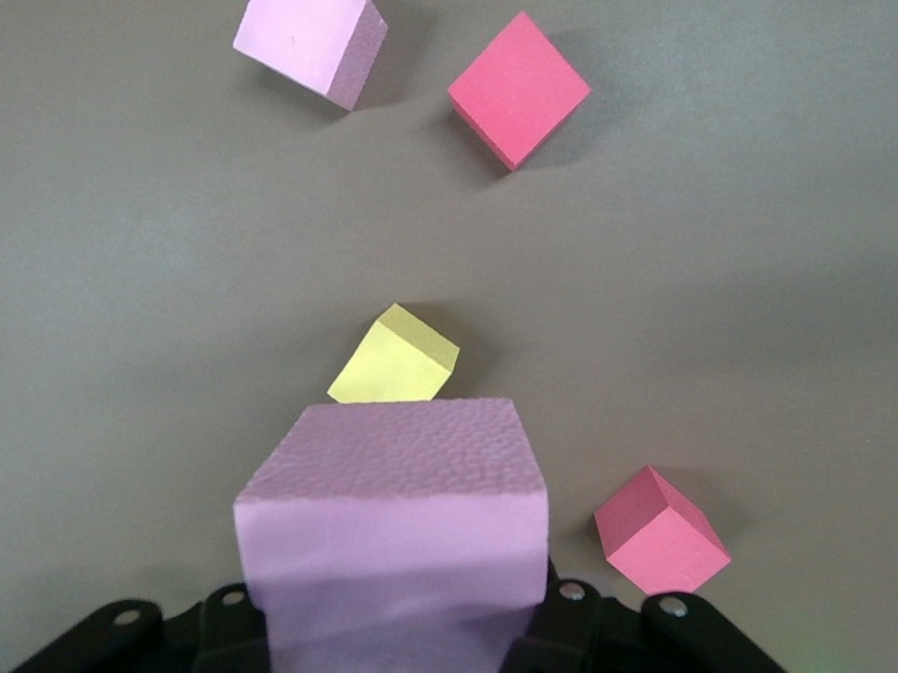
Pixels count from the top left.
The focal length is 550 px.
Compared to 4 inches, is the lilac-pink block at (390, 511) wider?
no
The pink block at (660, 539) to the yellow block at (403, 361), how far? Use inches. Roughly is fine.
I'd say 8 inches.
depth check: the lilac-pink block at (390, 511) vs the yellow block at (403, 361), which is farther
The more distant is the yellow block.
